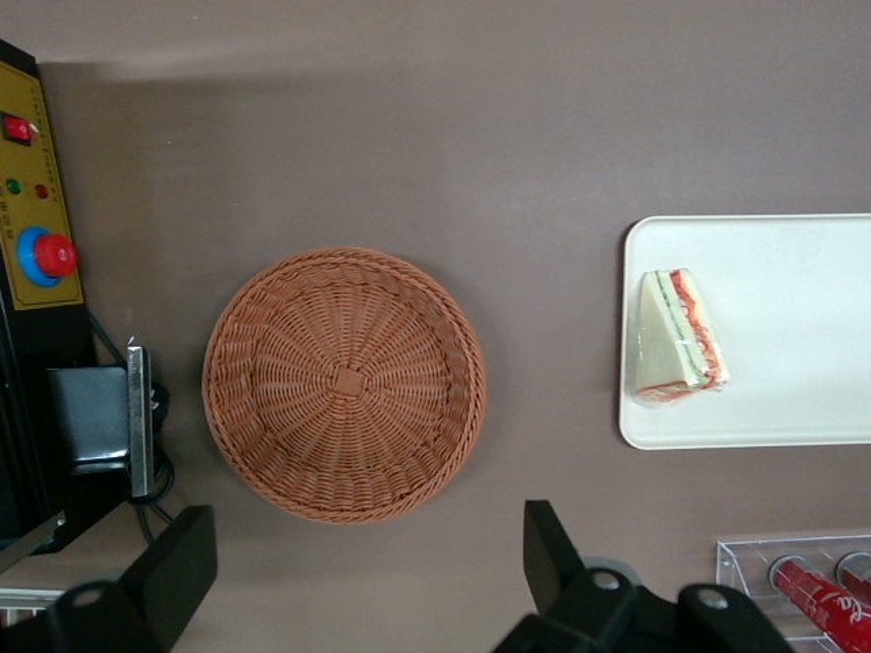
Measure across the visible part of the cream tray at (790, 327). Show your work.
Physical size ≈ 26.5 cm
Edges: (744, 216), (744, 446)
Size in pixels = 446 − 216 = 230 px
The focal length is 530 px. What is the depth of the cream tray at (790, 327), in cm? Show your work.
Depth = focal length × physical size ÷ size in pixels = 530 × 26.5 ÷ 230 = 61.1 cm
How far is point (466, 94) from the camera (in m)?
0.562
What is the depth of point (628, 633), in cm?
9.7
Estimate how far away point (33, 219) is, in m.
0.509
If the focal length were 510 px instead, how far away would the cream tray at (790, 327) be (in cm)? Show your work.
Depth = focal length × physical size ÷ size in pixels = 510 × 26.5 ÷ 230 = 58.8 cm
